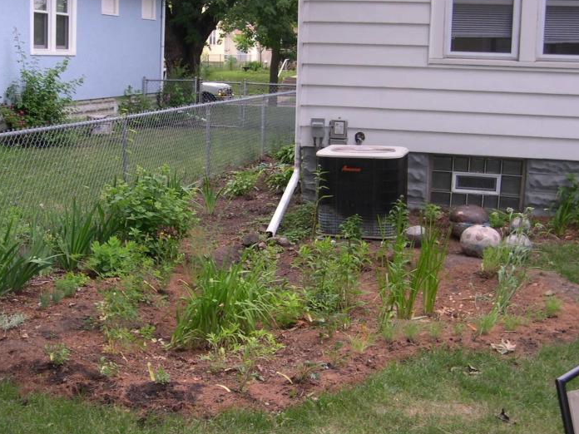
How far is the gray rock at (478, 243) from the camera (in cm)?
696.9
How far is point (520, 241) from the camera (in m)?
6.488
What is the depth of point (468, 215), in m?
7.645
